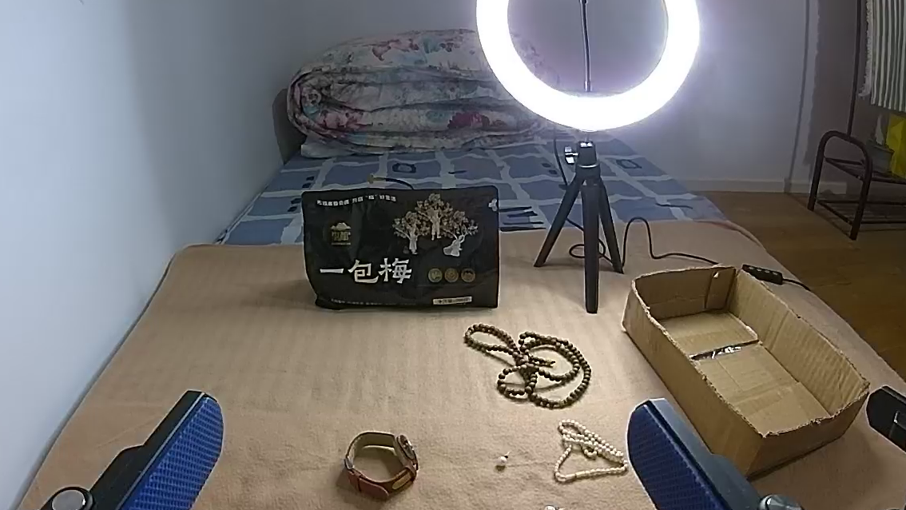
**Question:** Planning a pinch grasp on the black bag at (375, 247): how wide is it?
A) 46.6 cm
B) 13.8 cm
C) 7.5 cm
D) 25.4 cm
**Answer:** B

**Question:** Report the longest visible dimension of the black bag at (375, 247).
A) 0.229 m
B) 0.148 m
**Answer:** A

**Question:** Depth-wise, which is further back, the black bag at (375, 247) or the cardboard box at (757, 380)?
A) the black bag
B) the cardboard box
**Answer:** A

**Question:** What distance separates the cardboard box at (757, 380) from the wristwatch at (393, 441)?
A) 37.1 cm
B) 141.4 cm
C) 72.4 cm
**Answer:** A

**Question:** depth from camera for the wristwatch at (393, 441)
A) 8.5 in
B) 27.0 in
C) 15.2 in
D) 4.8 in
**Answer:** C

